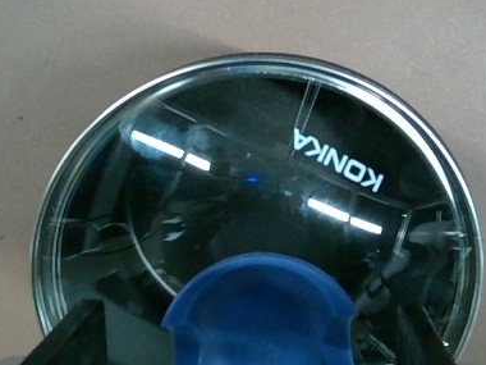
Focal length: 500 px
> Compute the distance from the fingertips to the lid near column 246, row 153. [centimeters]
6.7 cm
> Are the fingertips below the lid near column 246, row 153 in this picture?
yes
